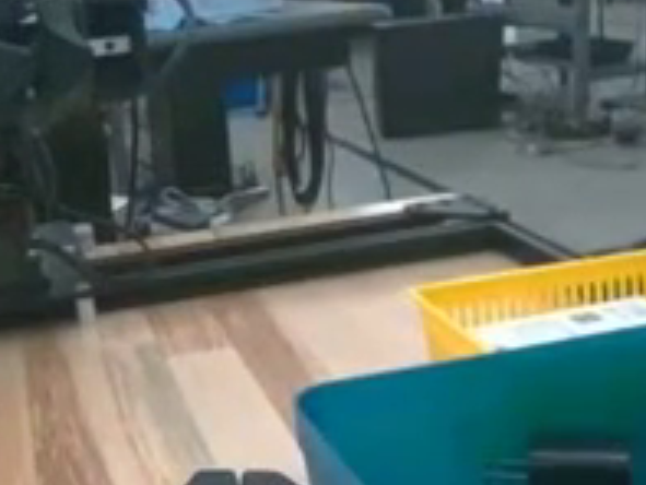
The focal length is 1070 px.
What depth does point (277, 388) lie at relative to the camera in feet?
1.918

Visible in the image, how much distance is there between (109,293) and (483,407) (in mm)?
345

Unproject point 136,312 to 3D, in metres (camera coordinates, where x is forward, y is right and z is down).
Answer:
(0.712, -0.127, 0.048)

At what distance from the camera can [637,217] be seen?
296.2cm

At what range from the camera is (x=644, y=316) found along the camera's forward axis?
56.9 centimetres

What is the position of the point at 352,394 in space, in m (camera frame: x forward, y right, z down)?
(0.440, 0.010, 0.062)

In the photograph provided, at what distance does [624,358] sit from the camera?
48.2 cm

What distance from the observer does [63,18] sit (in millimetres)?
570

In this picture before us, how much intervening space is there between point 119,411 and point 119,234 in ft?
0.874

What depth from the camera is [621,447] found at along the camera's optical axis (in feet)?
1.482

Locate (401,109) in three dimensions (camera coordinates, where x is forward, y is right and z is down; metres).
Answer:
(3.443, 0.225, -0.405)

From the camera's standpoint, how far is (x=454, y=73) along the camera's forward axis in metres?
3.506

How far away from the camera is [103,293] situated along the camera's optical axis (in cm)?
72.7

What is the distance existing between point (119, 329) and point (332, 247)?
179 millimetres

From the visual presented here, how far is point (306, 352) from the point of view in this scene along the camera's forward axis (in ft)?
2.062

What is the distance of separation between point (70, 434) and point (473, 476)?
0.209 m
